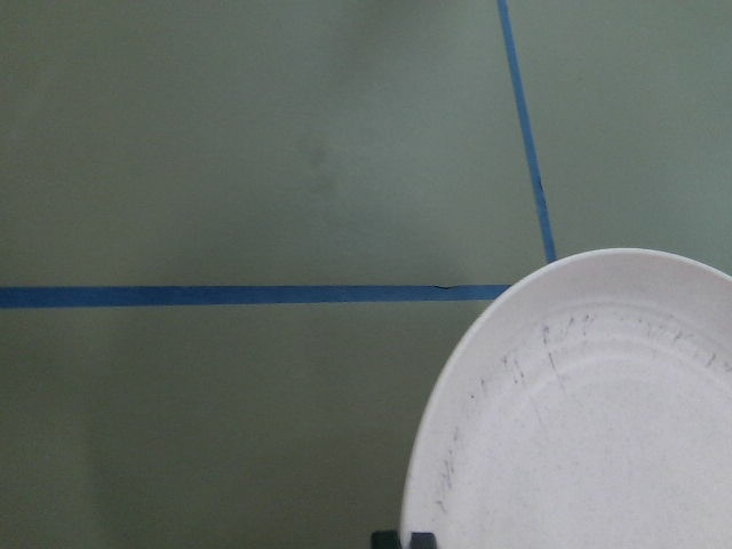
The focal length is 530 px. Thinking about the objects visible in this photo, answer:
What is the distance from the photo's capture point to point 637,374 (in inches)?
9.03

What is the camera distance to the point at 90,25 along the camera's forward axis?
28.6 cm

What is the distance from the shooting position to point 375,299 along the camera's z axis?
12.49 inches

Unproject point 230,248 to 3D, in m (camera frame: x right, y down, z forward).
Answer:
(-0.074, -0.016, 0.288)

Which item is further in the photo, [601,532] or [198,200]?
[198,200]

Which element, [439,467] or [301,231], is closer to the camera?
[439,467]

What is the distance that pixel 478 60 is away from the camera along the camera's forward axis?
40.3 centimetres

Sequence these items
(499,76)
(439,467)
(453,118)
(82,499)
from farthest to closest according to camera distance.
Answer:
1. (499,76)
2. (453,118)
3. (82,499)
4. (439,467)

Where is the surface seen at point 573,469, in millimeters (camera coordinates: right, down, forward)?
(82, 76, 211)

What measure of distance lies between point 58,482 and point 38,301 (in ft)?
0.27

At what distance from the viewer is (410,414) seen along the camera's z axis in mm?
308

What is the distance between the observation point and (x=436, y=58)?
385 millimetres

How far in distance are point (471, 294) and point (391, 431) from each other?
0.344 ft

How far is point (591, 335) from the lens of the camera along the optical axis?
224 millimetres

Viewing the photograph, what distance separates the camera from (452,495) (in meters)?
0.19

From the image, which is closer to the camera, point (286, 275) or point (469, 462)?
point (469, 462)

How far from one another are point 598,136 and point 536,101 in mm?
65

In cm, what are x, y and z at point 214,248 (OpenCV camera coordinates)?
(-8.1, -1.5, 28.5)

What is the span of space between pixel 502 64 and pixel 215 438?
339mm

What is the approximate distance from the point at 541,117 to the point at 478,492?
317mm

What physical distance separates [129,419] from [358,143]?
0.21 meters

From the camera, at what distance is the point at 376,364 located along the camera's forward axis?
30.7 cm

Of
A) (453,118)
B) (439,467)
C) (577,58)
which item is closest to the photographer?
(439,467)
